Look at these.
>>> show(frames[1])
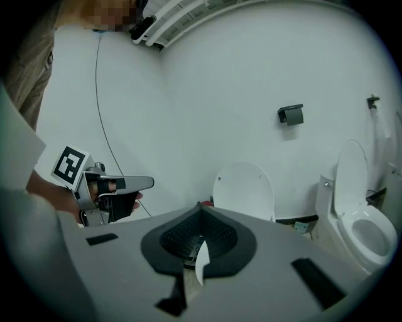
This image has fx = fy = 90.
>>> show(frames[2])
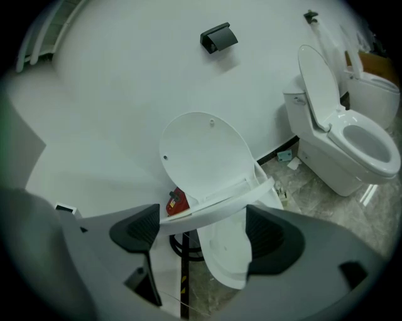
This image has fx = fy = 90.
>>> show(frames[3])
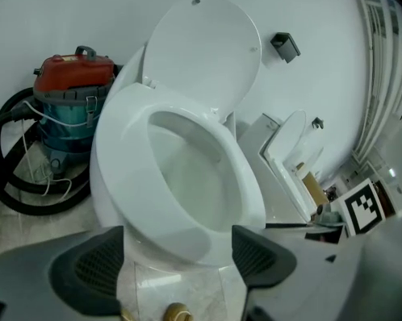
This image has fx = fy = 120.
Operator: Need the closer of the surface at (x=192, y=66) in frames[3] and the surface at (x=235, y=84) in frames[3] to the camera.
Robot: the surface at (x=192, y=66) in frames[3]
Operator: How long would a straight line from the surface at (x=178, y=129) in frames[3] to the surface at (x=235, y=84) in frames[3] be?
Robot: 26.8 cm
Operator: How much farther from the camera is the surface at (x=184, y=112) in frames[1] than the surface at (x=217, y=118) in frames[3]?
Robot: 56.6 cm
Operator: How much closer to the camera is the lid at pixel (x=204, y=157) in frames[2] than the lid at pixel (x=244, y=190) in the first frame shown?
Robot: 12.3 cm
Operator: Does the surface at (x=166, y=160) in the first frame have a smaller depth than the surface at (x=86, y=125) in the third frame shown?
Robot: no
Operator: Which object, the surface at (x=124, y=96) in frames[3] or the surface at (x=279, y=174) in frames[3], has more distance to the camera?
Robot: the surface at (x=279, y=174) in frames[3]
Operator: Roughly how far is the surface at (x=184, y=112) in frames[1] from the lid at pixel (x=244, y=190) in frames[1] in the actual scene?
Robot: 97.5 cm
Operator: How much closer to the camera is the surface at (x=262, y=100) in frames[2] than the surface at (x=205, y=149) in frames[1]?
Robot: 44.4 cm
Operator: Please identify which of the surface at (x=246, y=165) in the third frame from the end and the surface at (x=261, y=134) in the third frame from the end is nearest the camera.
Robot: the surface at (x=246, y=165) in the third frame from the end
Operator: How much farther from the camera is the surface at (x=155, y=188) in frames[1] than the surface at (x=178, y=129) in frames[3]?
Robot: 39.4 cm
